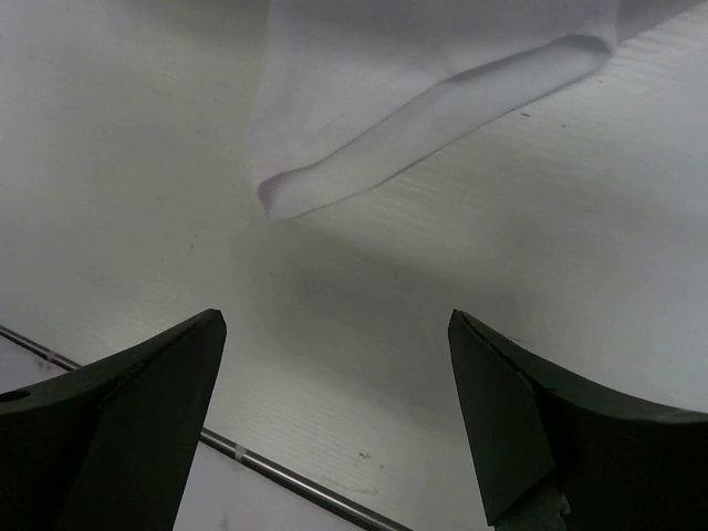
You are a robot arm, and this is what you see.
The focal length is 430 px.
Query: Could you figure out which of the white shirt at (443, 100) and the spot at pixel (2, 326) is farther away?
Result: The spot at pixel (2, 326).
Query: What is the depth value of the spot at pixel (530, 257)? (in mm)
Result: 179 mm.
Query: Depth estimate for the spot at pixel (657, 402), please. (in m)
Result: 0.186 m.
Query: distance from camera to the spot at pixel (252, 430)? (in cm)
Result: 28.0 cm.
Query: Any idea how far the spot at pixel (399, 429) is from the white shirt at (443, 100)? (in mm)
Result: 170 mm.
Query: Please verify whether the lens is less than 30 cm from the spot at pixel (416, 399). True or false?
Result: True.
